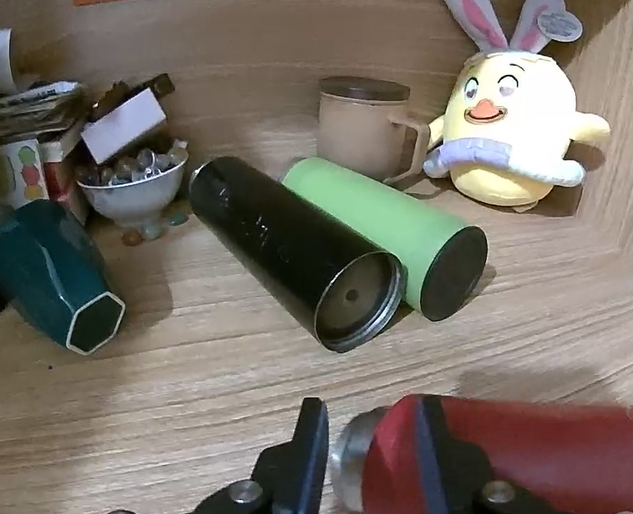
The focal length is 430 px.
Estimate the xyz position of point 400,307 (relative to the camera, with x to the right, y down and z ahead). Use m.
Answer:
(0.057, 0.034, 0.285)

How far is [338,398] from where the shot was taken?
215 millimetres

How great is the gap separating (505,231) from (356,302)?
23.0cm

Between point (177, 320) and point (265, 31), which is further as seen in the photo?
point (265, 31)

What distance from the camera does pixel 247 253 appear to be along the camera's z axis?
27.7 centimetres

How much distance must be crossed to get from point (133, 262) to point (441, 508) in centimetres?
31.3

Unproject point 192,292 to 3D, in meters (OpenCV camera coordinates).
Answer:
(-0.088, 0.023, 0.295)

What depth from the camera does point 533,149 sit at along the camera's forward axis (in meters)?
0.37

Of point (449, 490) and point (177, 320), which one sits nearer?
point (449, 490)

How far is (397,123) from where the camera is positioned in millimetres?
389

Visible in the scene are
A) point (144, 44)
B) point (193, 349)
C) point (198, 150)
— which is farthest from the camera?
point (198, 150)

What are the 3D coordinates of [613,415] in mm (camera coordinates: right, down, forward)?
(84, 44, 95)

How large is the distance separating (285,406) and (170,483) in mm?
72

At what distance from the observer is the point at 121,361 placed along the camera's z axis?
0.764 feet

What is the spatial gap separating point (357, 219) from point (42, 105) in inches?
10.39

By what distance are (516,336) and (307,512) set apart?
0.23 meters

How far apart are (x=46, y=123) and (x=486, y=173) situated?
15.71 inches

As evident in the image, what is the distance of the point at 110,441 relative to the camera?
18.3 cm

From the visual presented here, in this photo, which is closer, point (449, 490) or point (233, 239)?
point (449, 490)

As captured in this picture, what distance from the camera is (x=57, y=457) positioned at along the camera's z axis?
17.0 cm

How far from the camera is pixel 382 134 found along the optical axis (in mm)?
393

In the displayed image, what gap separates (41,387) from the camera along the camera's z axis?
0.684 feet

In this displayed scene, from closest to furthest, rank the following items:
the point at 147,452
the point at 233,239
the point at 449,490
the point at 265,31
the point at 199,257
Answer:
1. the point at 449,490
2. the point at 147,452
3. the point at 233,239
4. the point at 199,257
5. the point at 265,31
